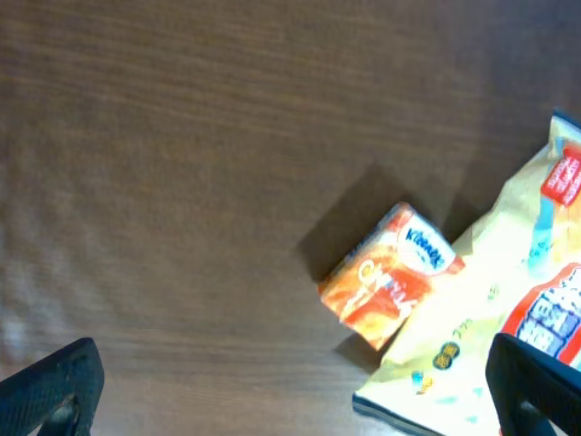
Estimate the camera's range to point 418,366. (in inches) Format: JSON
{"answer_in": 9.7}

How much distance lies between point 372,371 and point 299,330, point to point? (in inches) Format: JSON
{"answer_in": 2.4}

Estimate how far from the lens point 76,234 is. (in inches) Format: JSON
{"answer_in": 9.7}

Less than 4 in between the lens and point 299,330? Format: JSON
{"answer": false}

Order point 15,74 and point 372,371 by distance to the camera: which is closest? Format: JSON
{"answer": "point 15,74"}

How far does point 156,251 lie from the point of view of this shot? (in inches) Format: JSON
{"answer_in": 9.9}

